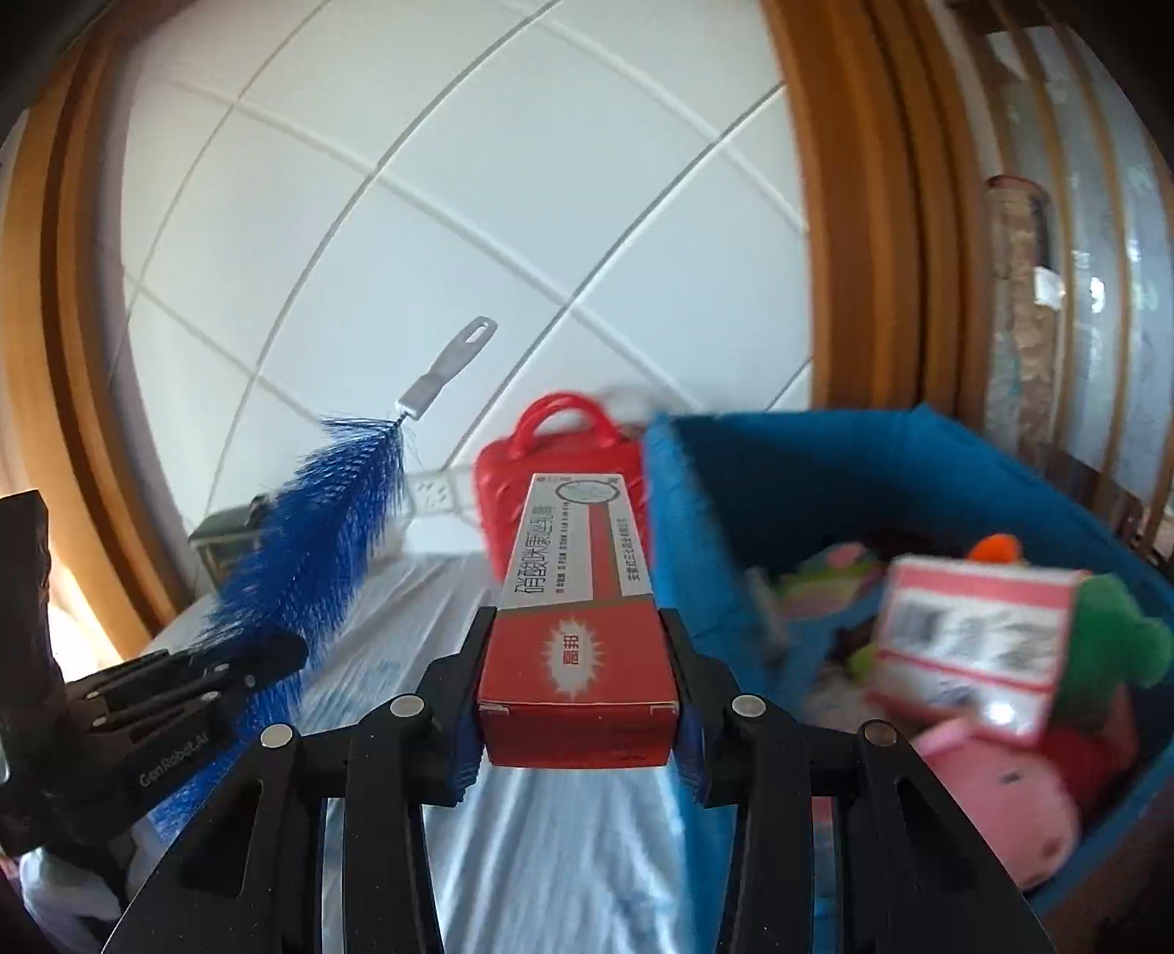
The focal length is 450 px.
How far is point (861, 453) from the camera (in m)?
0.527
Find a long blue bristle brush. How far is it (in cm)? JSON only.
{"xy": [323, 528], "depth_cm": 19.0}
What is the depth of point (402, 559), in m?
0.857
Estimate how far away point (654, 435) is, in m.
0.471
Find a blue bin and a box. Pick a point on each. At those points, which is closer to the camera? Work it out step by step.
Blue bin: at (743, 492), depth ≈ 56.2 cm
Box: at (577, 687), depth ≈ 8.2 cm
Comparison: 8.2 < 56.2
Answer: box
